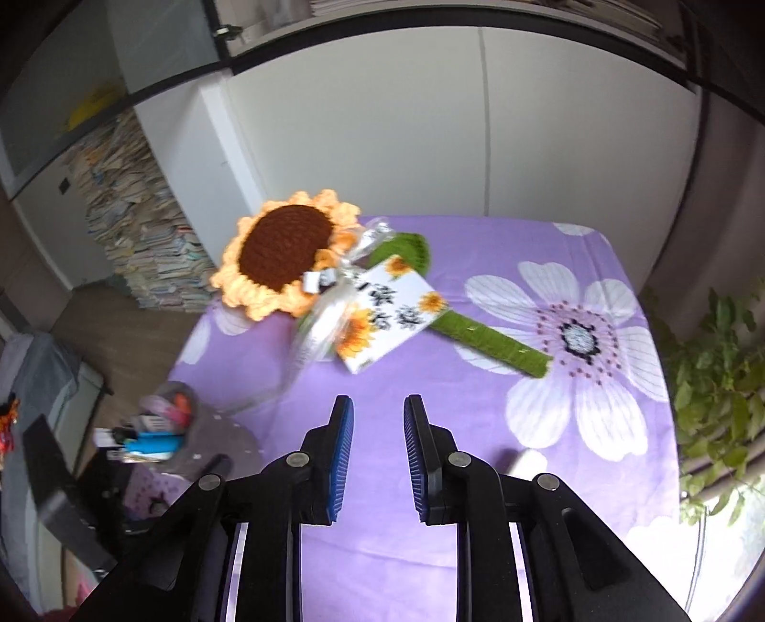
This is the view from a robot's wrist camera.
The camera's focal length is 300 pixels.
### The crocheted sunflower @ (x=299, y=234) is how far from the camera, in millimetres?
321

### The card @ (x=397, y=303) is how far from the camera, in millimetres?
285

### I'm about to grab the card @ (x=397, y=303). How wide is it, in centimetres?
9.4

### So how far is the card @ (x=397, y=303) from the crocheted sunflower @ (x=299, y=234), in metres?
0.144

